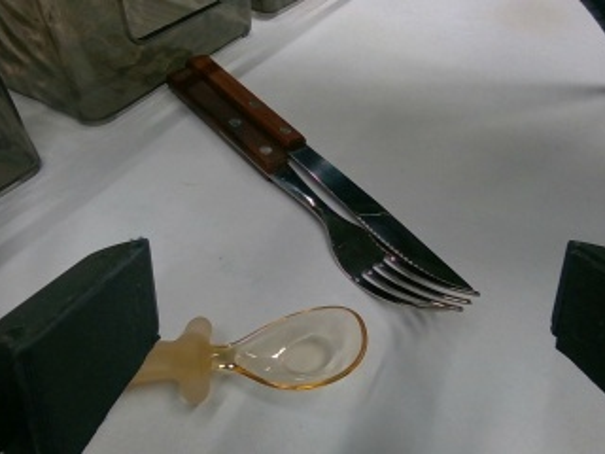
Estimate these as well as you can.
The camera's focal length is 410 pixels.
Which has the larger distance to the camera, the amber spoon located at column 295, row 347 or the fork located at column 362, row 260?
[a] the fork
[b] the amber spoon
a
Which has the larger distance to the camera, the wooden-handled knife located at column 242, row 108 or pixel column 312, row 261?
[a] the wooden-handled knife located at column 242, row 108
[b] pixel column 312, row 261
a
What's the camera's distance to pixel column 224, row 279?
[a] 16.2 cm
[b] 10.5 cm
a
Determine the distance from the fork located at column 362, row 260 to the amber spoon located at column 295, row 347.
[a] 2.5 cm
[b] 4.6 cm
b
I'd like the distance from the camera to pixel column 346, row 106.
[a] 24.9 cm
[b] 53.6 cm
a
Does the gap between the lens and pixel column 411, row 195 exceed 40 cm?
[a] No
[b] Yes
a
